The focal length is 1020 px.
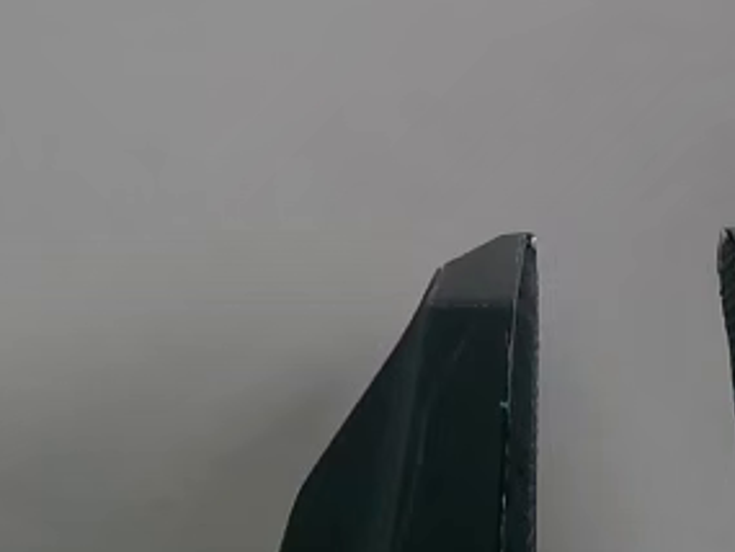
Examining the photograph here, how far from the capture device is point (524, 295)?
0.086 meters

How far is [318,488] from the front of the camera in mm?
70

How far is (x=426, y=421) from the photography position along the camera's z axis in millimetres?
71

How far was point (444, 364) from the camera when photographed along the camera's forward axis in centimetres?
7.5

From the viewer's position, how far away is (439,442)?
0.069 meters

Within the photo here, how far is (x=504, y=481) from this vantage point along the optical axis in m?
0.065
